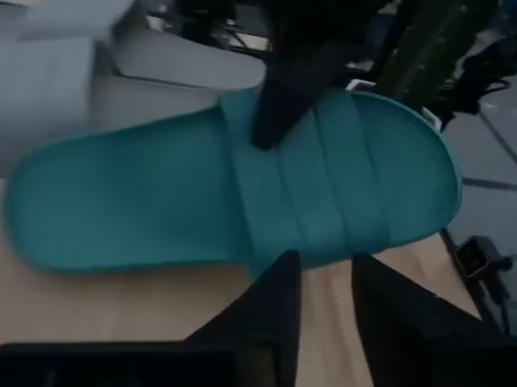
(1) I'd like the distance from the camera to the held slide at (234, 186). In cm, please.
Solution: 20.3 centimetres
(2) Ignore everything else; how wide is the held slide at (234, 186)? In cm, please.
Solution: 9.4 centimetres
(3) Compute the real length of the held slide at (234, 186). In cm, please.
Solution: 25.3 centimetres
